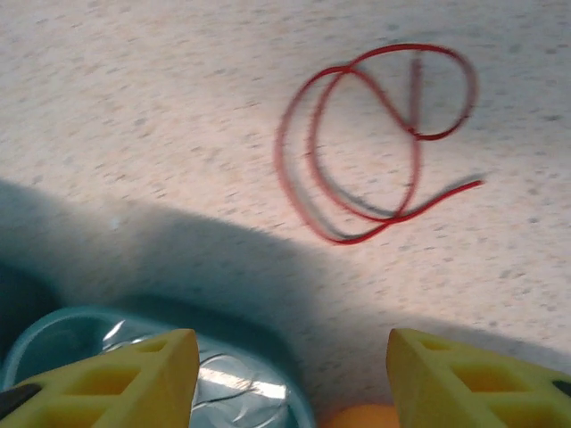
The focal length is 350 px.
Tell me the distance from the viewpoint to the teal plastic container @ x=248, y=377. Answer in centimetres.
22.7
